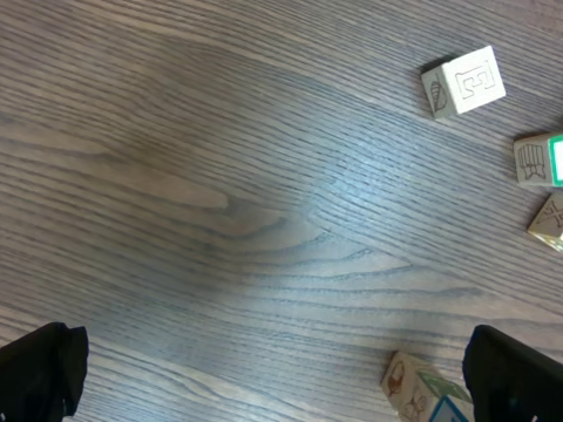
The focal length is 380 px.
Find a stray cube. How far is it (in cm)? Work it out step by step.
Pixel: (556, 156)
Endpoints: (554, 134), (560, 185)
Size in the image = √((560 − 554)² + (185 − 134)²) = 51 px
Actual size ≈ 3.1 cm
Distance = focal length × actual size / size in the image = 380 × 3.1 / 51 = 23.1 cm
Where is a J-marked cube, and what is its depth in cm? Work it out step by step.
Pixel: (462, 83)
Endpoints: (454, 60), (473, 108)
Size in the image = √((473 − 454)² + (108 − 60)²) = 52 px
Actual size ≈ 2.9 cm
Distance = focal length × actual size / size in the image = 380 × 2.9 / 52 = 21.2 cm
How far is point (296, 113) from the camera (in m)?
0.247
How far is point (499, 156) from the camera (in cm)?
25.4
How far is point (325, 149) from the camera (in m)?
0.250
